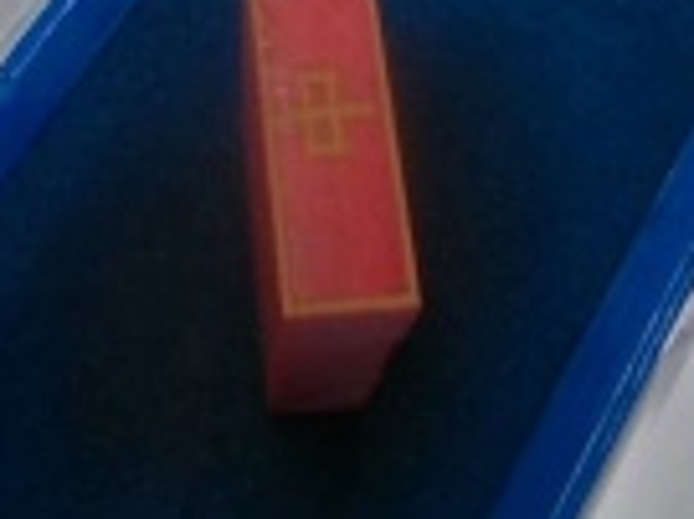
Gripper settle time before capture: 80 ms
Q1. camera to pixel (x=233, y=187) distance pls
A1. 5.1 inches

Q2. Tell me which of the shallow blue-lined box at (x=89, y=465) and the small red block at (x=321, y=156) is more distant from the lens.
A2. the shallow blue-lined box

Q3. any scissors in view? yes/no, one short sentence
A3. No, there are no scissors in view.

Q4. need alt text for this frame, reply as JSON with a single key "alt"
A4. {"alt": "Blurry view of a red block with a gold border and symbol on a dark blue surface with bright blue edges"}

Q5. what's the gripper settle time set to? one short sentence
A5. The gripper settle time is 80 ms.

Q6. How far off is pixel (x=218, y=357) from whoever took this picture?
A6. 4.9 inches

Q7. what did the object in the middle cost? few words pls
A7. Can't tell from a photo.

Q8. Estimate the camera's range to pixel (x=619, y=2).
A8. 5.6 inches

